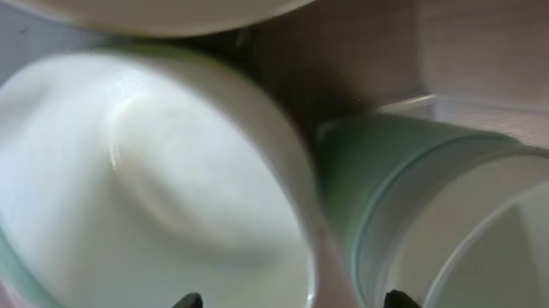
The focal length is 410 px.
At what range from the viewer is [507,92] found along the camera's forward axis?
22.2 cm

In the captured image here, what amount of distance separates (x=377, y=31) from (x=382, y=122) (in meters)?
0.046

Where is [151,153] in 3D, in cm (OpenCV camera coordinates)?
(-5.3, 0.0, 17.9)

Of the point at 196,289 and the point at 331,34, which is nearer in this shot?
the point at 196,289

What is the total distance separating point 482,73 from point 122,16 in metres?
0.183

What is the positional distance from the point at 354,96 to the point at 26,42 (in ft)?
0.496

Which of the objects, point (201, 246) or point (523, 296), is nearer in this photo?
point (523, 296)

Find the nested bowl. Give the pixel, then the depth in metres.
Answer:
(137, 183), 0.183 metres

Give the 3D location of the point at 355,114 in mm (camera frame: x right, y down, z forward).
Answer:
(43, -21, 212)

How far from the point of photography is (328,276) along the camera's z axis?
0.240 m

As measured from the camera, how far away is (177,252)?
0.601ft

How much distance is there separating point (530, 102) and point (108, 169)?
0.746 feet

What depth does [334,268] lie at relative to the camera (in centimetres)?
23.9

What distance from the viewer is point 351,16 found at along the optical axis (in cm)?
19.7

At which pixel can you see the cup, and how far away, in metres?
[522,258], 0.123 metres

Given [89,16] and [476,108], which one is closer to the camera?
[89,16]

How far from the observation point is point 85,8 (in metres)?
0.125

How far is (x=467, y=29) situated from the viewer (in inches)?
8.16

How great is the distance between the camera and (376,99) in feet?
0.695
